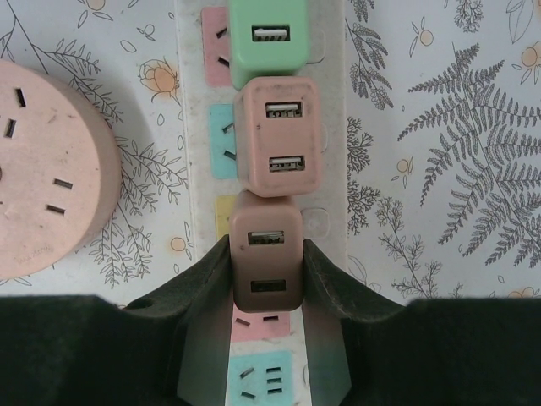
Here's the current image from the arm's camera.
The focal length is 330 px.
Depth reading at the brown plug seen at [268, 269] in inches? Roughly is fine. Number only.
5
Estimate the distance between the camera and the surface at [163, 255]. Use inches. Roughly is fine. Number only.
7
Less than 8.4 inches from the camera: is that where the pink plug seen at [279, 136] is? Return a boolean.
True
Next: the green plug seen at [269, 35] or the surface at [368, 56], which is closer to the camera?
green plug seen at [269, 35]
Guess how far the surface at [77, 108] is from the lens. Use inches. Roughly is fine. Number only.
6
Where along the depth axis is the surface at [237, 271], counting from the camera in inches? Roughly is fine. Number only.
5
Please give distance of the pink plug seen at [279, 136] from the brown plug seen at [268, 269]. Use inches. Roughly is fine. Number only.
2
